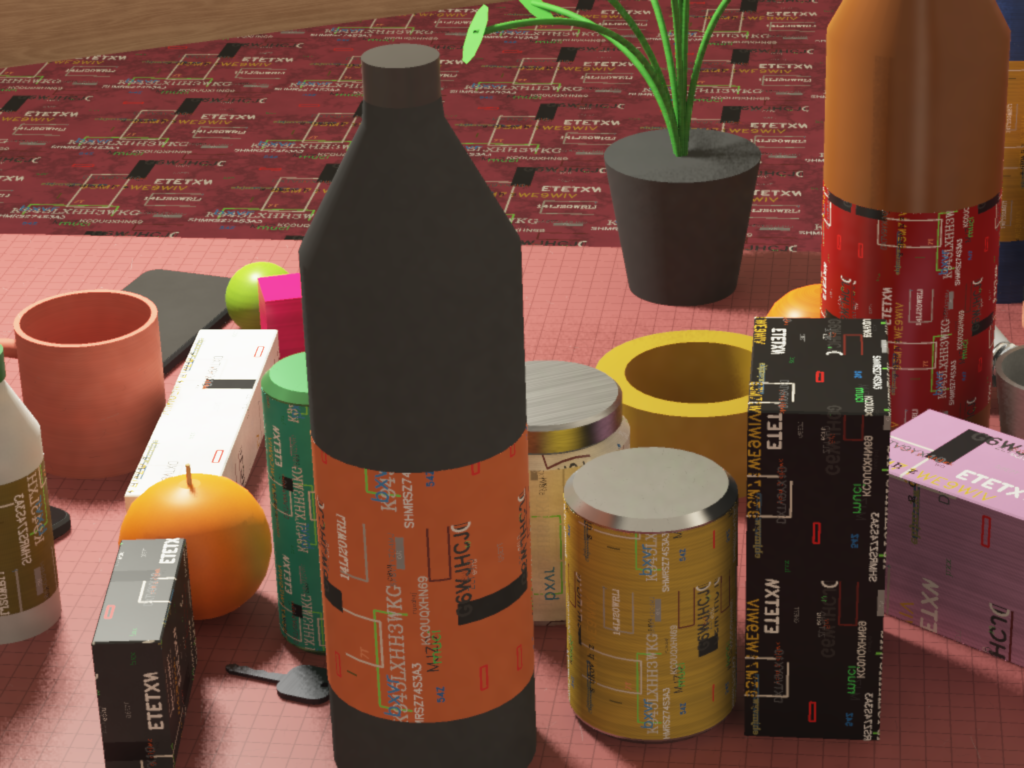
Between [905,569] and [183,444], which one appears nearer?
[905,569]

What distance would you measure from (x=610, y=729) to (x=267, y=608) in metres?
0.20

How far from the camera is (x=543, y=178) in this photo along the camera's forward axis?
373.8 cm

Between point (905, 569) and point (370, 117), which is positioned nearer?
point (370, 117)

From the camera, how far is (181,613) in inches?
44.76

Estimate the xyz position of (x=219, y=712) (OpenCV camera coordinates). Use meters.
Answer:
(-0.130, 0.146, 1.145)

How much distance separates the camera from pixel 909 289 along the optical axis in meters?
1.26

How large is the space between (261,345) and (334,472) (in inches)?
15.77

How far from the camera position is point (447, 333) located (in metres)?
0.99

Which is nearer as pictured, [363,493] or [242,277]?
[363,493]

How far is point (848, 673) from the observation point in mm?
1095

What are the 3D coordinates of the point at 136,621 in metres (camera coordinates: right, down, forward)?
(-0.159, 0.100, 1.090)

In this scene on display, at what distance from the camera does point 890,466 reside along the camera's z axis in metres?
1.18

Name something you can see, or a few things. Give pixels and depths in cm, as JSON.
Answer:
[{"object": "bottle", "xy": [419, 440], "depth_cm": 100.4}, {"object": "key", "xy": [292, 683], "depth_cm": 115.9}]

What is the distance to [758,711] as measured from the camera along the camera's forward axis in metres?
1.11

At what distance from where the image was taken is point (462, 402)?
3.287ft

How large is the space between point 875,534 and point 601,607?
0.389ft

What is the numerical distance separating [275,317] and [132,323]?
92mm
